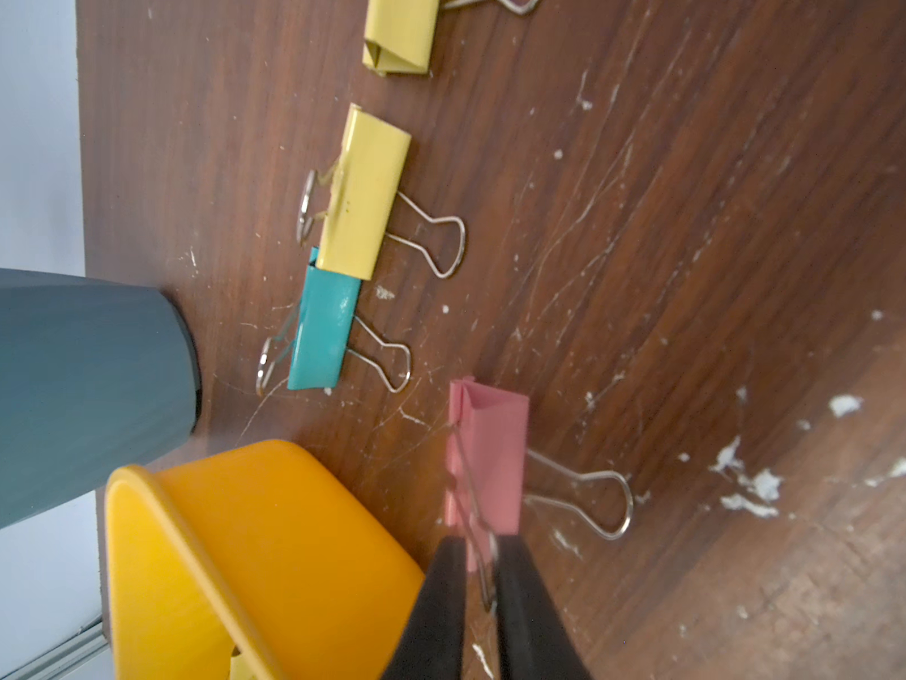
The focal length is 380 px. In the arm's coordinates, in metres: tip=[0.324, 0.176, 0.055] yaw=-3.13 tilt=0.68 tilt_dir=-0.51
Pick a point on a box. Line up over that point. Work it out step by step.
Box: at (268, 530)
Going straight down, the gripper lands at: (535, 491)
Error right in the image ~ -0.080 m
Error up in the image ~ -0.017 m
Image right, in the arm's axes = (cos(yaw), sin(yaw)) = (cos(-3.13), sin(-3.13)) = (-1.000, -0.012)
Image up, in the arm's axes = (-sin(yaw), cos(yaw)) = (0.012, -1.000)
Move = error right * image right + error up * image up = -0.080 * (-1.000, -0.012) + (-0.017) * (0.012, -1.000) = (0.080, 0.018) m
Target = tip + move = (0.324, 0.176) + (0.080, 0.018) = (0.404, 0.194) m
Length of the move = sqrt(0.080**2 + 0.018**2) = 0.082 m
Lined up to begin with (within 0.02 m)? 0.082 >= 0.02, so no
